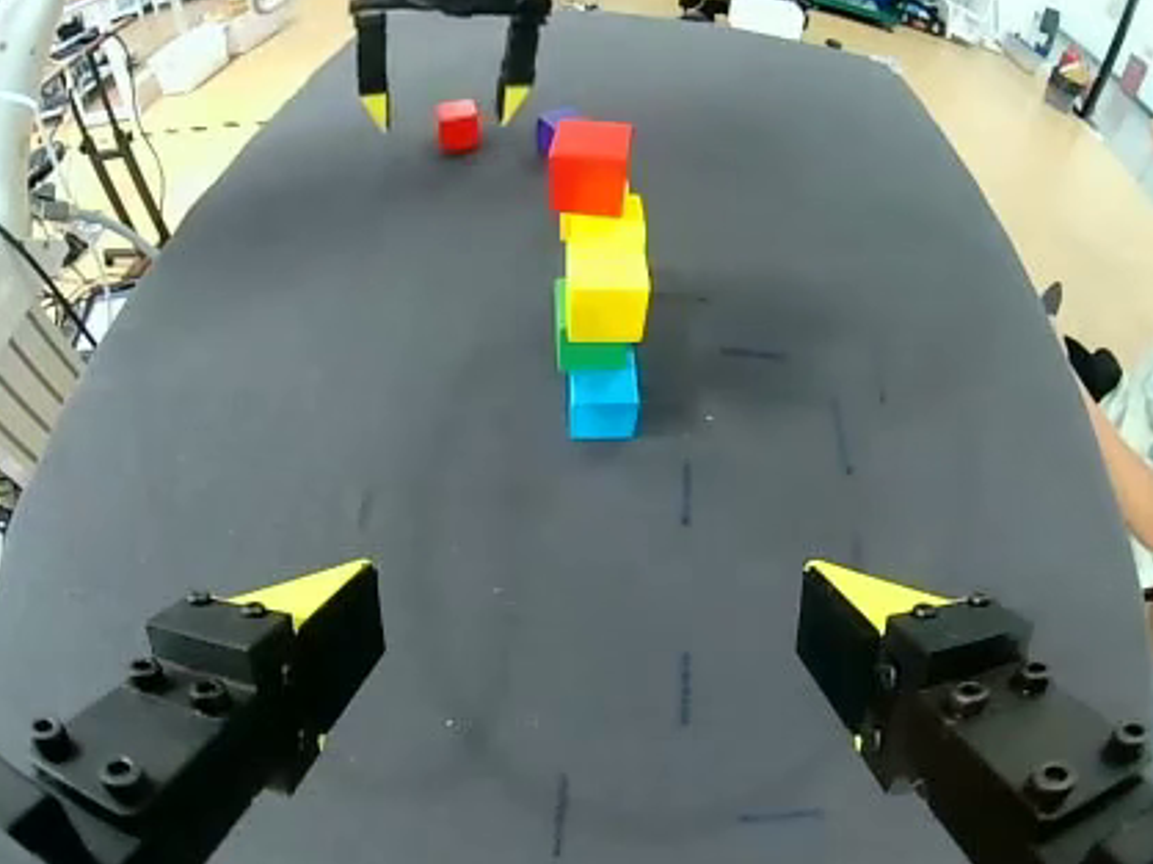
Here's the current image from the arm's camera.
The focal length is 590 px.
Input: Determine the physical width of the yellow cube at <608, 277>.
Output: 0.030 m
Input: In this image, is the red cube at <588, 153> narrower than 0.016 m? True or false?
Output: False
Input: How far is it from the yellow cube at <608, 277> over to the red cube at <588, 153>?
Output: 0.050 m
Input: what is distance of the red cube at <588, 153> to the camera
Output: 0.216 m
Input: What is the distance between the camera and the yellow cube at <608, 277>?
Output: 0.215 m
